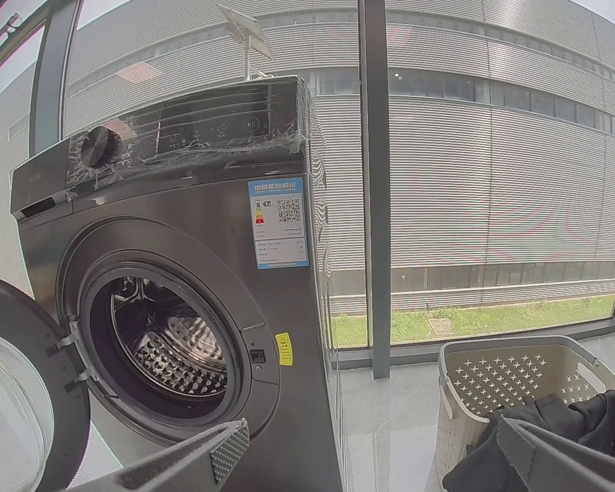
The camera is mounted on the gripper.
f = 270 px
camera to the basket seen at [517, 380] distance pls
491 mm
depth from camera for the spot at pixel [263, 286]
357 mm
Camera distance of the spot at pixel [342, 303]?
1028 mm
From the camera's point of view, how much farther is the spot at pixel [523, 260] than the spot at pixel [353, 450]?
291 mm
